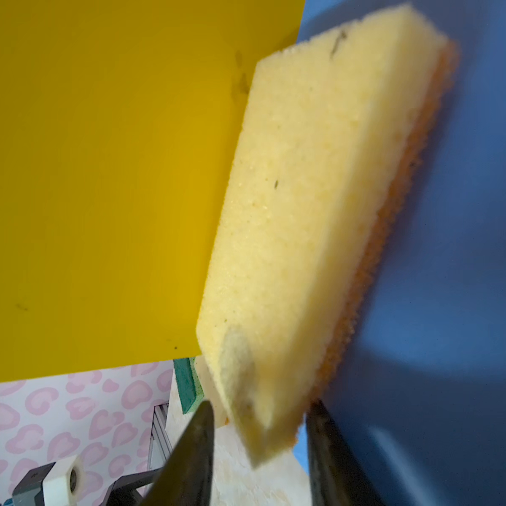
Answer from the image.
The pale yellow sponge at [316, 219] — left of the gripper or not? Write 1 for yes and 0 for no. 0
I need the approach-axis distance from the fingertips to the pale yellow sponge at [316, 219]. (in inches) 0.5 in
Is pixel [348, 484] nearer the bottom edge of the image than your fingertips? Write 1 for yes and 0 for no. 1
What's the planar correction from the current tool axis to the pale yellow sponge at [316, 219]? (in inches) right: 0.7 in, up: 2.4 in
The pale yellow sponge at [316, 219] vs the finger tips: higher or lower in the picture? higher
